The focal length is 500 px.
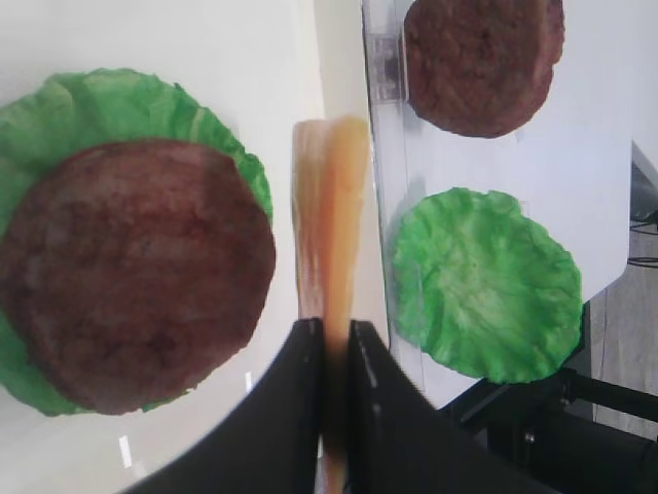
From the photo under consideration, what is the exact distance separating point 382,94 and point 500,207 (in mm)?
93

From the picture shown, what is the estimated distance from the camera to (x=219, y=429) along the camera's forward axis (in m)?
0.074

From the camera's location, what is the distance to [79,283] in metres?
0.153

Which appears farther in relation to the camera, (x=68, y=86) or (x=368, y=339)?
(x=68, y=86)

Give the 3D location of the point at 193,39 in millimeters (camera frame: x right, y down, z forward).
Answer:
(-58, -79, 216)

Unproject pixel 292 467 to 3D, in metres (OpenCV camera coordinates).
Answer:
(-0.005, 0.031, 0.064)

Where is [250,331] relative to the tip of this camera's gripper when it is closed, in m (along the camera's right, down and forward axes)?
(-0.032, 0.013, 0.073)

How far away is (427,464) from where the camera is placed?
6.4cm

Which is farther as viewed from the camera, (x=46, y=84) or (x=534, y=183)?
(x=534, y=183)

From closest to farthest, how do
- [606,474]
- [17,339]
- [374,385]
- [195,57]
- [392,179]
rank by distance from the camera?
[374,385]
[17,339]
[195,57]
[392,179]
[606,474]

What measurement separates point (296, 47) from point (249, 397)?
205mm

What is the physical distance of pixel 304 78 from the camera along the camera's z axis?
0.258 m

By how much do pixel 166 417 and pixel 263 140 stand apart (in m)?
0.133

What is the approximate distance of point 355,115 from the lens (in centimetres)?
26.3

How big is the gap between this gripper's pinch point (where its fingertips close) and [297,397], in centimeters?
3.9

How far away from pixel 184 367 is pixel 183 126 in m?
0.089

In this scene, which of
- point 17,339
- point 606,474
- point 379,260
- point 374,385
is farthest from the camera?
point 606,474

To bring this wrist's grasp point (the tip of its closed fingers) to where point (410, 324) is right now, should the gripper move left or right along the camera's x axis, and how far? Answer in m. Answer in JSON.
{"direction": "right", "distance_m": 0.048}

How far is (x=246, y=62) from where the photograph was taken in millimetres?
234

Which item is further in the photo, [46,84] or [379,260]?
[379,260]

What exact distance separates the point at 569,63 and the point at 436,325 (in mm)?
289

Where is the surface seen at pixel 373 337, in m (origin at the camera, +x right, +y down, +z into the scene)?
(0.009, 0.024, 0.106)

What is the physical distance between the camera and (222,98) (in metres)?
0.228

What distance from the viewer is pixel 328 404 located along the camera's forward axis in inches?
4.03

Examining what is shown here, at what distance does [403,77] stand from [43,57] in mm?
185

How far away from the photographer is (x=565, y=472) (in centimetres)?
41.9

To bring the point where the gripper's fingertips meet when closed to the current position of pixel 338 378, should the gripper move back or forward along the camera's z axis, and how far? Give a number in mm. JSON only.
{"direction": "back", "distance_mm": 18}
